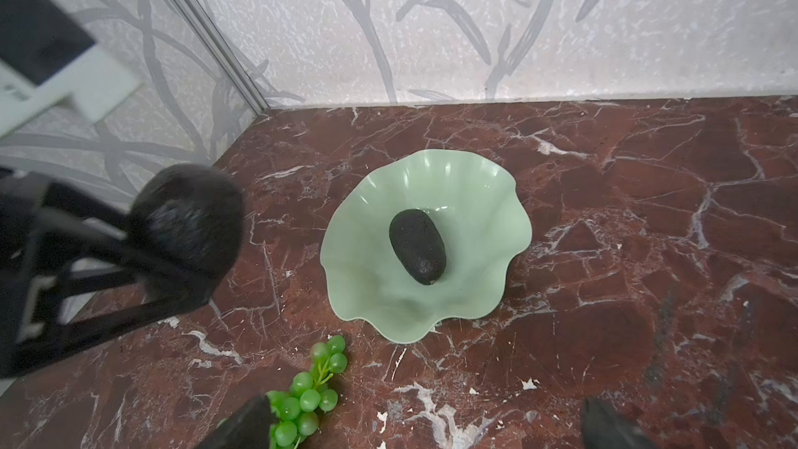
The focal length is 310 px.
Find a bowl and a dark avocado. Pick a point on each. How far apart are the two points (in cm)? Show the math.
Bowl: pixel (453, 184), depth ≈ 39.2 cm
Dark avocado: pixel (419, 247), depth ≈ 33.1 cm
Difference in the image plane ≈ 8.3 cm
Depth difference = 39.2 - 33.1 = 6.1 cm
Straight-line distance = √(difference in the image plane² + depth difference²) = √(8.3² + 6.1²) = 10.3 cm
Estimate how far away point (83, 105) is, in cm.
14.0
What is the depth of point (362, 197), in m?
0.40
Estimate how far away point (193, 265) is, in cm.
18.3
